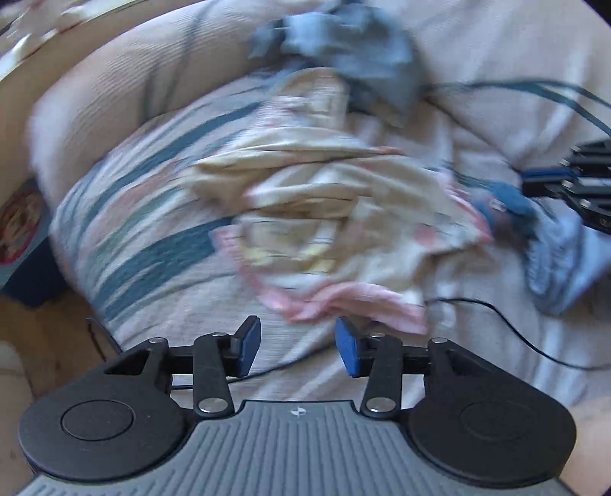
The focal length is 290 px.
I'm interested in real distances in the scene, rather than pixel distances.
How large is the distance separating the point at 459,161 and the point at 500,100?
0.134 m

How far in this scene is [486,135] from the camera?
1.174 feet

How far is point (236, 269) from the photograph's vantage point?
0.251 m

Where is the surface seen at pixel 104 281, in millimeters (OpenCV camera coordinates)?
(-201, 25, 248)

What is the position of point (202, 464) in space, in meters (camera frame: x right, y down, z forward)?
(-0.019, 0.040, 0.043)

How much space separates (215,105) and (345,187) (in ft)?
0.797

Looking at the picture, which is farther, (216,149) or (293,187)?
(216,149)

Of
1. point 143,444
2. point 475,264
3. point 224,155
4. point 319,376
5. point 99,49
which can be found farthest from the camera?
point 99,49

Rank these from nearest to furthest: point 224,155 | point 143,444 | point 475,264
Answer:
point 143,444 < point 224,155 < point 475,264

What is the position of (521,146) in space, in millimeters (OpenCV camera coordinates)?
(352, -173, 324)

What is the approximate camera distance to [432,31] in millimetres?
335

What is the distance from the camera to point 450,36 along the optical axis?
1.055 feet

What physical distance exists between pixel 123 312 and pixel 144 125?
0.896 ft

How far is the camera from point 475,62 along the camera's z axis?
318mm

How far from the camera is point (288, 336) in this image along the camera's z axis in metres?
0.232

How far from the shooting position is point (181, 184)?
0.284m

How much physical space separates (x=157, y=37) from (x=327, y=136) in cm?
38.0

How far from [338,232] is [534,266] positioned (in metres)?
0.298

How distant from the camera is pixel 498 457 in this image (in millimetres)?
36

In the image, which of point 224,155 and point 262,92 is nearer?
point 224,155

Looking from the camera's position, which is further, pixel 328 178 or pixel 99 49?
pixel 99 49

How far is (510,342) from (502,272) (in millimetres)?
92

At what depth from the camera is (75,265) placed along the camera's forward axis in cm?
26.7
